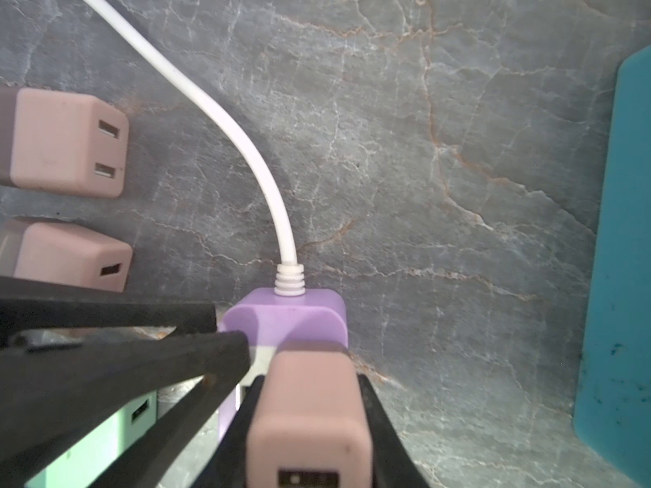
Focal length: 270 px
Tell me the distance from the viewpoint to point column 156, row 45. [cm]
13.1 centimeters
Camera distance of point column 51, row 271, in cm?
10.9 centimeters
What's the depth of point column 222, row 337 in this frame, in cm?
9.1 centimeters
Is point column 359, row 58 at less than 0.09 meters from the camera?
No
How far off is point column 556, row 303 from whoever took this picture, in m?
0.129 meters
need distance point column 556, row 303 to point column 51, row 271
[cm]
21.9 centimeters
